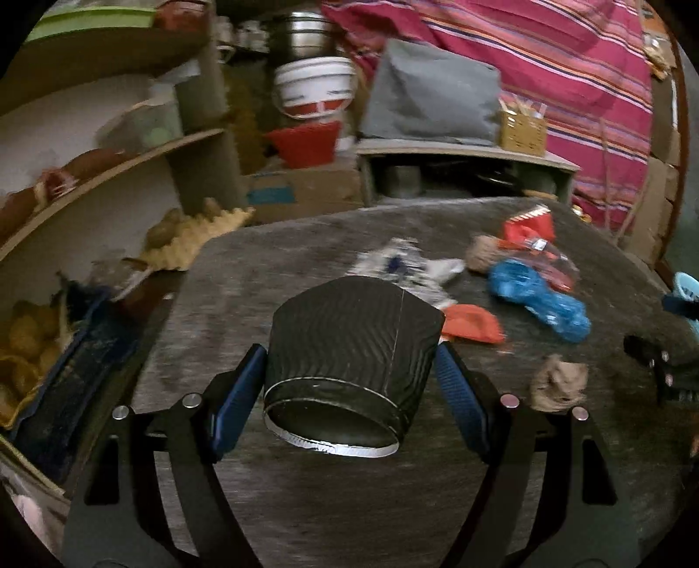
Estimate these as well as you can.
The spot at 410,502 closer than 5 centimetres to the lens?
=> no
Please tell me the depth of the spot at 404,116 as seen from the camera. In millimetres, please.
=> 817 millimetres
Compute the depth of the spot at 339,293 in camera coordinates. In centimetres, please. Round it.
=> 12 centimetres
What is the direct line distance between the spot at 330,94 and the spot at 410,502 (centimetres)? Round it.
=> 105 centimetres
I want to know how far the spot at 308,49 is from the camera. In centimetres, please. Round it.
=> 70 centimetres
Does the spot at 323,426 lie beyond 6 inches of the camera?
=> no
